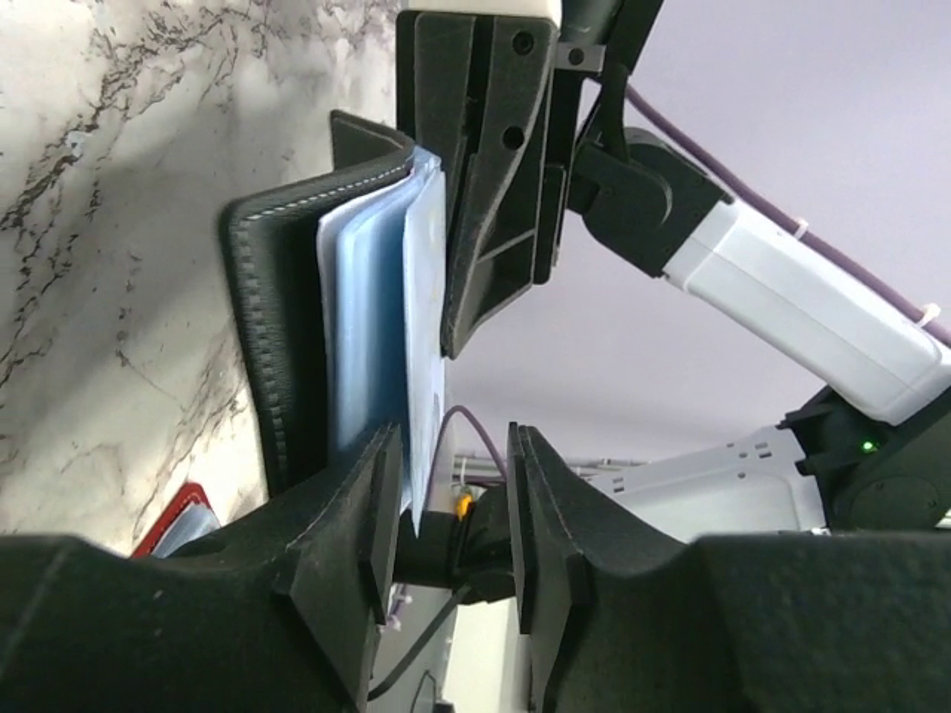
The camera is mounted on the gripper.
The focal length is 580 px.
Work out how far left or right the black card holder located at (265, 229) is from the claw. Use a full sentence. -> Lining my fingers up with the black card holder located at (265, 229) takes a sideways move of 3.2cm to the left.
